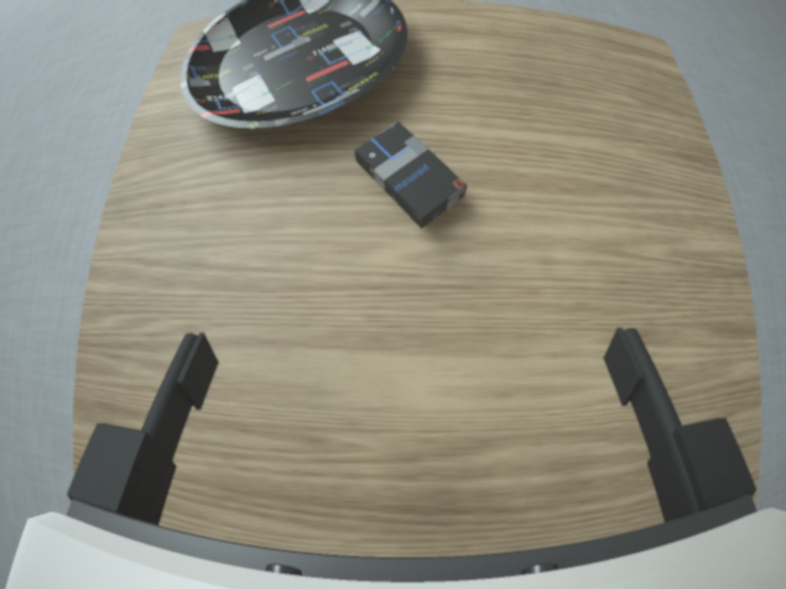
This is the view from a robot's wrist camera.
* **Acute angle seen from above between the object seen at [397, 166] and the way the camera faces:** 36°
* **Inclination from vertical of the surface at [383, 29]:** 56°
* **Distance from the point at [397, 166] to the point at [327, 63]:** 9.5 centimetres
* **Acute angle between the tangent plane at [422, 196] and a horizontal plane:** 0°
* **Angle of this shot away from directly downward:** 14°
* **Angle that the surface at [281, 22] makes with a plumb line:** 90°
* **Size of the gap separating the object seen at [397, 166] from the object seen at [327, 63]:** 2.3 centimetres
